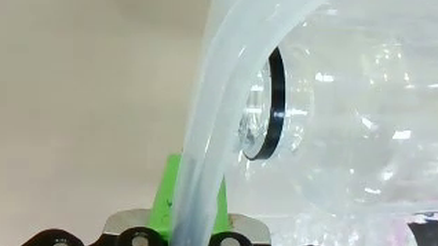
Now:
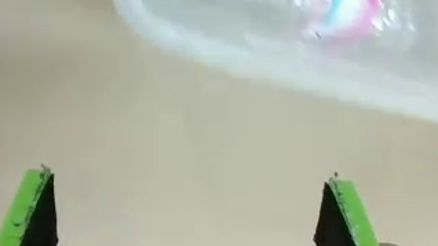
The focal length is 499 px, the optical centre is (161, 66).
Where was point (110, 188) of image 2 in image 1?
out of view
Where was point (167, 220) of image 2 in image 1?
[192, 40]
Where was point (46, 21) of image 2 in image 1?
out of view
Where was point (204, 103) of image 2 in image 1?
out of view
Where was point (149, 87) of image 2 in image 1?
out of view
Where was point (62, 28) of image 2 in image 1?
out of view
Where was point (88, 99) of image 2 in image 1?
out of view
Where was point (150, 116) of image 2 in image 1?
out of view
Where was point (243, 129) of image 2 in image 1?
out of view
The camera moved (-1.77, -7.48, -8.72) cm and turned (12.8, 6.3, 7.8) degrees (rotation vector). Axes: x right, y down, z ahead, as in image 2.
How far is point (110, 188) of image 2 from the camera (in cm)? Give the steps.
Match in image 1: out of view, so can't triangulate
Estimated depth ≈ 38.5 cm
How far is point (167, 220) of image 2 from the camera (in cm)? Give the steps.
Match in image 1: (192, 40)
Lens distortion: too large to triangulate
Estimated depth ≈ 40.3 cm
